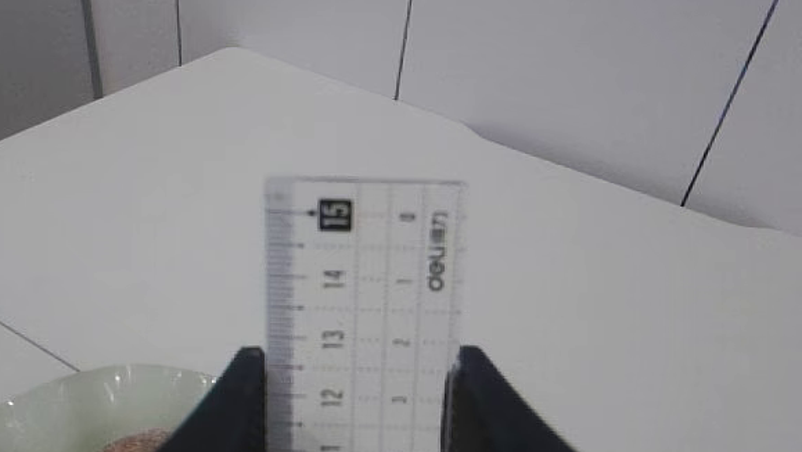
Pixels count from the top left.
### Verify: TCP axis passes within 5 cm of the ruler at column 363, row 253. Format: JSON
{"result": true}

